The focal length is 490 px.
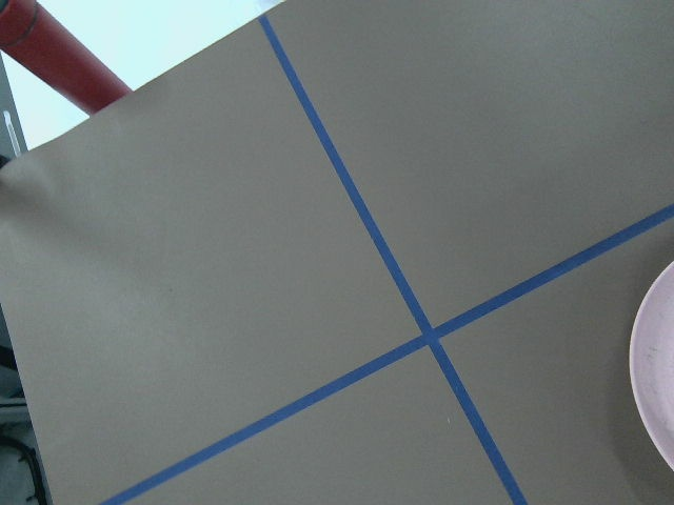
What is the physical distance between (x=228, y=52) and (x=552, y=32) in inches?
14.20

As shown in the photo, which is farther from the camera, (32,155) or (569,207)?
(32,155)

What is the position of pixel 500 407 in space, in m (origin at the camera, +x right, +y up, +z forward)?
(0.138, -0.129, 0.415)

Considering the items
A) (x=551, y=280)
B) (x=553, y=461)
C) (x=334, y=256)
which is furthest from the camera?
(x=334, y=256)

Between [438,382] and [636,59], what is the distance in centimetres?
36.1

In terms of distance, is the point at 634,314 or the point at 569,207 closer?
the point at 634,314

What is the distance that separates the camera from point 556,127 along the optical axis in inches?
18.43

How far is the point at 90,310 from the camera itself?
0.537m

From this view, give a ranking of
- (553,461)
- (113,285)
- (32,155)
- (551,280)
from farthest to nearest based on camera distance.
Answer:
(32,155) > (113,285) > (551,280) > (553,461)

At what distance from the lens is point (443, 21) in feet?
1.731

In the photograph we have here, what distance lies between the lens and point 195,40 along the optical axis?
0.641 meters

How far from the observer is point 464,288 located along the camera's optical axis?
1.473 feet

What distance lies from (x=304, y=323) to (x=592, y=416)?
26.0cm

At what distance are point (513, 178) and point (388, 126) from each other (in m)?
0.137

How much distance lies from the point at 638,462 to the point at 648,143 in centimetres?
27.6

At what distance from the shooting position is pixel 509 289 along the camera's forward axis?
0.440m

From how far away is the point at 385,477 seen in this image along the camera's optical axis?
1.385ft

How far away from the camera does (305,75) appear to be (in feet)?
1.814

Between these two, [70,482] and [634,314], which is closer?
[634,314]

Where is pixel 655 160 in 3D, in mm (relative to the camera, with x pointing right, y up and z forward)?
(286, 86, 439)

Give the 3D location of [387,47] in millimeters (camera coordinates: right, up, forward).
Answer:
(54, 228, 536)

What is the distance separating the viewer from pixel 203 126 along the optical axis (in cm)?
56.7

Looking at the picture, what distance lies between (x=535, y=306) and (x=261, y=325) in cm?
25.6
